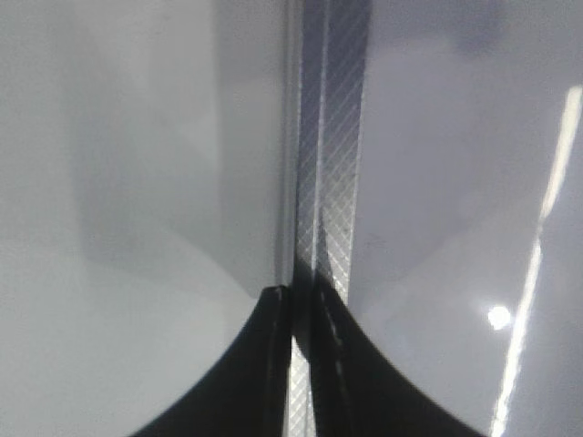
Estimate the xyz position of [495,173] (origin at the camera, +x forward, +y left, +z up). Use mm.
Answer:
(152, -69, 10)

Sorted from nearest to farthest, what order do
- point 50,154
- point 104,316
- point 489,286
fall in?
point 50,154 → point 104,316 → point 489,286

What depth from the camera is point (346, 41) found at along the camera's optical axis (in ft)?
0.42

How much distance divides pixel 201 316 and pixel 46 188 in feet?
0.21

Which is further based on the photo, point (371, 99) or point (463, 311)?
point (463, 311)

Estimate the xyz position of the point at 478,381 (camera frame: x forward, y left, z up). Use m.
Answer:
(0.186, -0.077, -0.073)

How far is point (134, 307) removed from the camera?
0.485ft

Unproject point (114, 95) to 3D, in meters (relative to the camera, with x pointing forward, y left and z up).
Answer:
(0.123, 0.048, 0.030)

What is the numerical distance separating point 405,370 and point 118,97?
14.2 centimetres

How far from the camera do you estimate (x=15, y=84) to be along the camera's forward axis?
11.7 centimetres

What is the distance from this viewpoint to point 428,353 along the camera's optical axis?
176mm

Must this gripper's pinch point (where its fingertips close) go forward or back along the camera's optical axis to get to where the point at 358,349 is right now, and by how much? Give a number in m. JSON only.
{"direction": "back", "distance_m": 0.033}

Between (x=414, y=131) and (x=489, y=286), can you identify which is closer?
(x=414, y=131)

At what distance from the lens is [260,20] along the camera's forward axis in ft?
0.41

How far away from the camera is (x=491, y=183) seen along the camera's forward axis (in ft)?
0.50

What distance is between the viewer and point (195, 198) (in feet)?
0.46

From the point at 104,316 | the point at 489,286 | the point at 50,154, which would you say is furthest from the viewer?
the point at 489,286

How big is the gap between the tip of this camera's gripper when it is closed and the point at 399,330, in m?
0.06

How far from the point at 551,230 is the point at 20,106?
0.18 meters

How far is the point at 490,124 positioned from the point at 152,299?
0.12 metres

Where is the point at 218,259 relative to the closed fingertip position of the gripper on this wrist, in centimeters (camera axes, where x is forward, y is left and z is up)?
(2.8, 2.7, 1.7)

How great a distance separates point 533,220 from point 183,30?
13.3 cm

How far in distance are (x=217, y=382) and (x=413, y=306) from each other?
0.11 metres

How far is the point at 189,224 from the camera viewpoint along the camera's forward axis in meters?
0.14

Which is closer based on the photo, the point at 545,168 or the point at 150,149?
the point at 150,149

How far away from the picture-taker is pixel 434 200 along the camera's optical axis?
15.3 cm

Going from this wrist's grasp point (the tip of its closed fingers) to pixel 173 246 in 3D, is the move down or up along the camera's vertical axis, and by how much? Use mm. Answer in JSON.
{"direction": "up", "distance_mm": 22}
